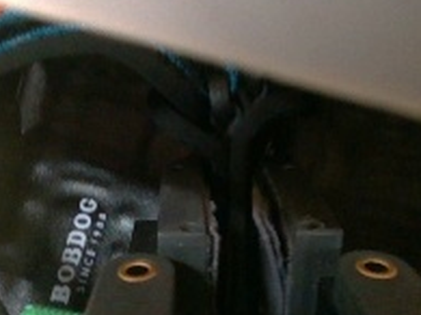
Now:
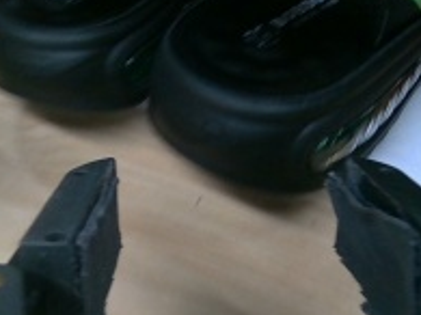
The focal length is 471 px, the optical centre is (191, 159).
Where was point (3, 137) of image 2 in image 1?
out of view
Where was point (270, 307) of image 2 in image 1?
out of view
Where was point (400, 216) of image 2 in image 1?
on the gripper
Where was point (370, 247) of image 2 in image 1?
on the gripper
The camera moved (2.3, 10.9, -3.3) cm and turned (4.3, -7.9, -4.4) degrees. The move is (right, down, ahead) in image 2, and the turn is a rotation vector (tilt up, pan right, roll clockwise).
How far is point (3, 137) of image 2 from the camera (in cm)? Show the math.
Same point in image 1: out of view, so can't triangulate
Estimated depth ≈ 18.6 cm
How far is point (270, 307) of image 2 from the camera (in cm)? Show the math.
Same point in image 1: out of view, so can't triangulate
Estimated depth ≈ 13.4 cm
